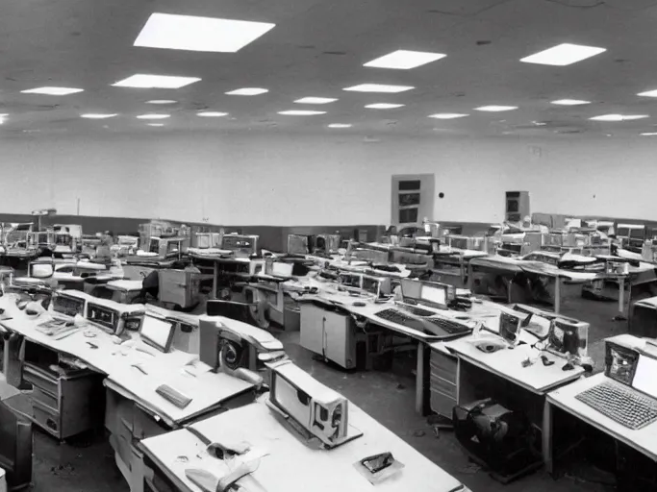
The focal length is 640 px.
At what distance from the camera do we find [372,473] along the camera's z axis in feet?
9.50

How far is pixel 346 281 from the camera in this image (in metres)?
7.84

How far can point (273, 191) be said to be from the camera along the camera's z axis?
622 inches

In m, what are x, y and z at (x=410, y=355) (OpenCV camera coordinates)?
(0.93, 1.24, 7.22)

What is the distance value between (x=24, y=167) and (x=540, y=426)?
16532 mm

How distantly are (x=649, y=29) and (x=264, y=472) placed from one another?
403 cm

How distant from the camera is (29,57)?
18.4ft

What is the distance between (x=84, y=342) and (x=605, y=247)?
9.84 m

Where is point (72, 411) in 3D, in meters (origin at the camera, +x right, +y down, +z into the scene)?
(-1.95, 1.26, 4.85)

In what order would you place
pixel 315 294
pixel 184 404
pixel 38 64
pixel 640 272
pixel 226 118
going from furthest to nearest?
pixel 226 118 > pixel 640 272 > pixel 315 294 > pixel 38 64 > pixel 184 404

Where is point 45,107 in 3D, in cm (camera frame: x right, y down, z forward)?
(-438, -215, 987)

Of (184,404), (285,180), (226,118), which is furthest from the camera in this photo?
(285,180)

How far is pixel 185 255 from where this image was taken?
11.1m

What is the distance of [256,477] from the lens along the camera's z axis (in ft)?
9.40

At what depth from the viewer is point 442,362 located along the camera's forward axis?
533cm

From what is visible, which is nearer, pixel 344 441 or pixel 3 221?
pixel 344 441

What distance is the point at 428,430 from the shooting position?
208 inches

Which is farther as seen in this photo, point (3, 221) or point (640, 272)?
point (3, 221)

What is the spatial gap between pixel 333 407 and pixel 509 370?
77.6 inches

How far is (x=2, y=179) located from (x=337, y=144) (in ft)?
30.9

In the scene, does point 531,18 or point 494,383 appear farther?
point 494,383

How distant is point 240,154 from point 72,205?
5052 mm

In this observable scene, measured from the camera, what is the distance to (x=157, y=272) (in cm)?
928
